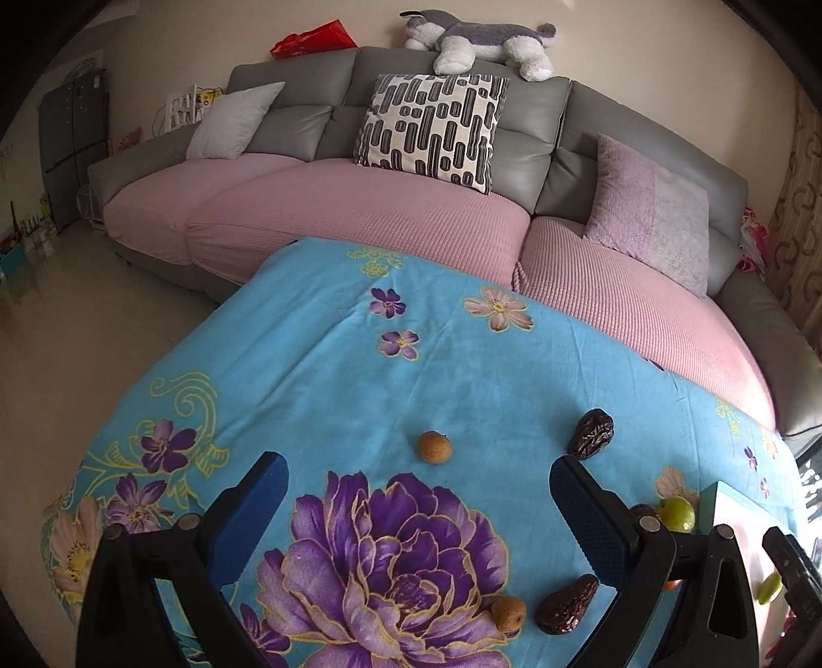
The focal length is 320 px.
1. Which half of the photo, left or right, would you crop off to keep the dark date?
left
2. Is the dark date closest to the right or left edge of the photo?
right
